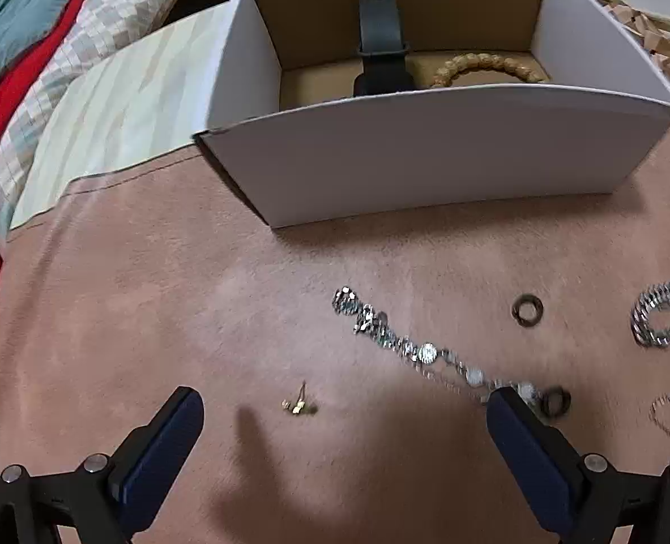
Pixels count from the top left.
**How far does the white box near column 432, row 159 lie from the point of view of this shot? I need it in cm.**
11.1

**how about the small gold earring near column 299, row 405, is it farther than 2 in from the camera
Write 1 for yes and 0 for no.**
1

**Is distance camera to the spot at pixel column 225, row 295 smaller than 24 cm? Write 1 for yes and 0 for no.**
1

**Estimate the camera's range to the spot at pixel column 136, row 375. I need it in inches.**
5.6

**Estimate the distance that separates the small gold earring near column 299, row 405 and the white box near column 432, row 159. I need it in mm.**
103

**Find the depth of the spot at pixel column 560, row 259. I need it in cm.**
12.6

